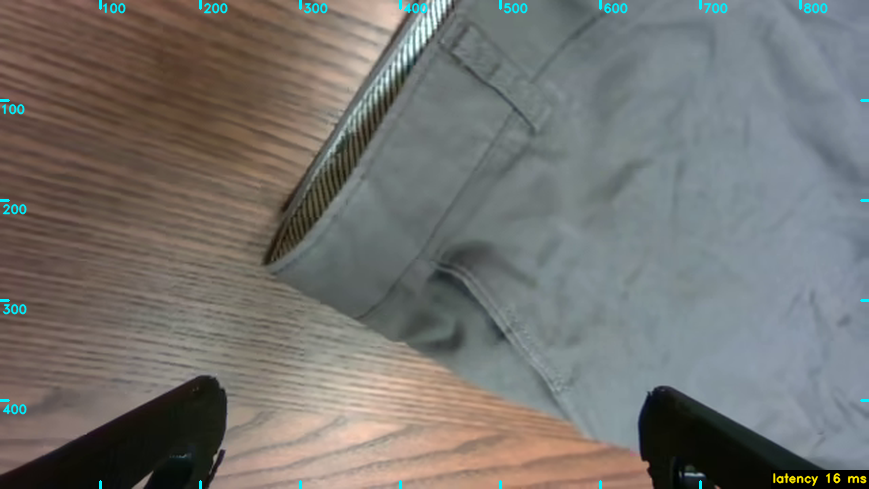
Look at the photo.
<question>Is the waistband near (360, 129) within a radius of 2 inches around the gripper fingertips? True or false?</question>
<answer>false</answer>
